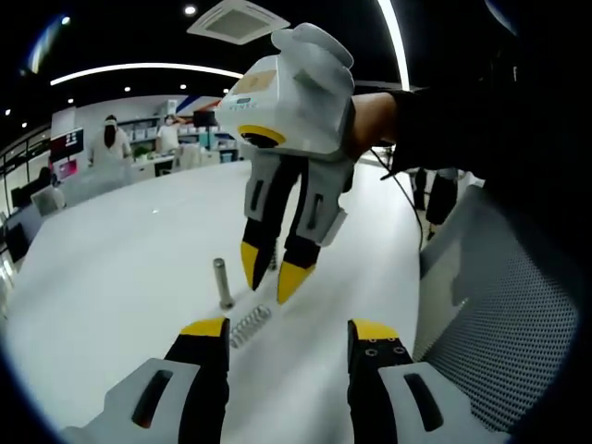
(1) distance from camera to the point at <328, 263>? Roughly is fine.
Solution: It's 0.28 m away.
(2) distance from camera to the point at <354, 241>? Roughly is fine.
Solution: It's 0.34 m away.
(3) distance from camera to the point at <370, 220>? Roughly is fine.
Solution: It's 0.44 m away.
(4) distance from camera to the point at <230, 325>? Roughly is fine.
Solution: It's 0.17 m away.
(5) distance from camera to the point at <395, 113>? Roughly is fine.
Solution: It's 0.15 m away.
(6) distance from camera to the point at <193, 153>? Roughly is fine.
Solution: It's 2.41 m away.
